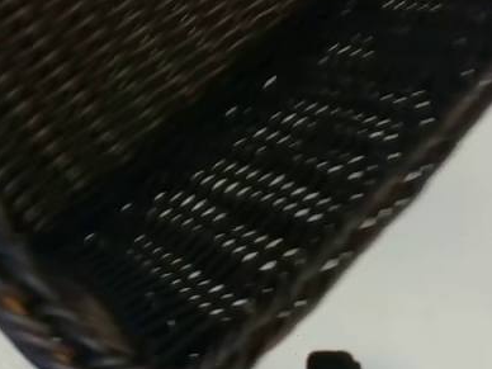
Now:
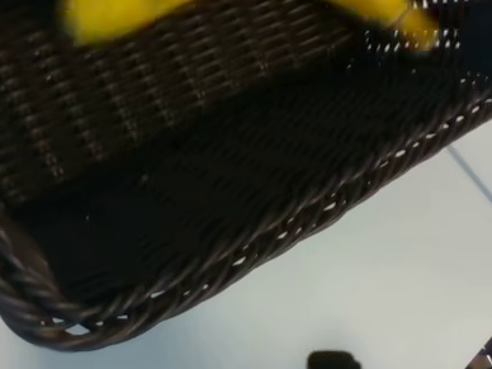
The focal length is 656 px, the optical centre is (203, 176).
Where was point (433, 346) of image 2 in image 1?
[464, 364]
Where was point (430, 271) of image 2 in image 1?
[461, 286]
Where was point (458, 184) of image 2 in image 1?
[486, 190]
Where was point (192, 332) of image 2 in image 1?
hidden
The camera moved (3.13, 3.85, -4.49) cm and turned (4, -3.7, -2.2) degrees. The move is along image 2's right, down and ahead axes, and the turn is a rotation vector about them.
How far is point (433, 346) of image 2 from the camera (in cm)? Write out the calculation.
In image 1: (464, 364)
Lens distortion: small
Corrected for the turn = (464, 364) rotated by (-4, 3.7, 2.2) degrees = (513, 432)
Shift in y = 432 − 346 = 86 px
Pixels from centre = 432 − 176 = 256 px
Depth = (focal length × move down − pixels from centre × move ahead) / shift = (656 × 3.85 − 256 × (-4.49)) / 86 = (2525.6 − (-1149.44)) / 86 = 3675.04 / 86 = 42.7 cm
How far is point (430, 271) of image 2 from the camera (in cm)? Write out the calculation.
In image 1: (461, 286)
Lens distortion: small
Corrected for the turn = (461, 286) rotated by (-4, 3.7, 2.2) degrees = (510, 349)
Shift in x = 510 − 430 = 80 px
Pixels from centre = 510 − 203 = 307 px
Depth = (focal length × move right − pixels from centre × move ahead) / shift = (656 × 3.13 − 307 × (-4.49)) / 80 = (2053.28 − (-1378.43)) / 80 = 3431.71 / 80 = 42.9 cm
